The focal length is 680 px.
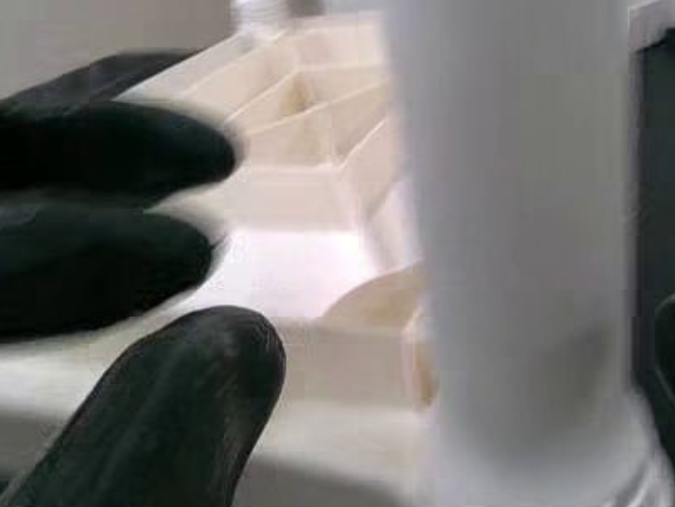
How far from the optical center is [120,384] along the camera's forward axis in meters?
0.073

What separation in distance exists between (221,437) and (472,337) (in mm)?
45

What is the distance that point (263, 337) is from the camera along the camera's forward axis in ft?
0.318

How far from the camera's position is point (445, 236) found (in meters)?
0.098

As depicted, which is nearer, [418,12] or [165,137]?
[418,12]

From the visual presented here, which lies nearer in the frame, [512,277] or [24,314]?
[512,277]

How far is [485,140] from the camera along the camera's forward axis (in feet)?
0.276

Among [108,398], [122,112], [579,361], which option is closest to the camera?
[108,398]

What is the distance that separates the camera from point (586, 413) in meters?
0.111

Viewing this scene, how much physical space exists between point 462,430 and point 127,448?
72 millimetres

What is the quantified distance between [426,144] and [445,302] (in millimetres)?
27

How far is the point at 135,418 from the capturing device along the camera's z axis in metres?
0.067

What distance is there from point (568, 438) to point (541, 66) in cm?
6.6

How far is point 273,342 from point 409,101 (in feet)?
0.128

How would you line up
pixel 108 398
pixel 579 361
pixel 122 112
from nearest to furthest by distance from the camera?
pixel 108 398 → pixel 579 361 → pixel 122 112

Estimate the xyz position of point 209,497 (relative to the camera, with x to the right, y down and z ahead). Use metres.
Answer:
(-0.014, 0.026, 0.074)

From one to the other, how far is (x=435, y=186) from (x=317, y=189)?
0.271 meters

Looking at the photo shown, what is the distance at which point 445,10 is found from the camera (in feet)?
0.267

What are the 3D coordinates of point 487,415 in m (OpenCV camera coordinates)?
(0.026, 0.028, 0.114)

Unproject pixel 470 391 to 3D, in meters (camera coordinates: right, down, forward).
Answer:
(0.023, 0.023, 0.114)

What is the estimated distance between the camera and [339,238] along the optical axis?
33.1cm

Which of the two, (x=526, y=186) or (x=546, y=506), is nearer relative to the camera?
(x=526, y=186)

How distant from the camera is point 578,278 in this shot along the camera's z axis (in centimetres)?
9.0
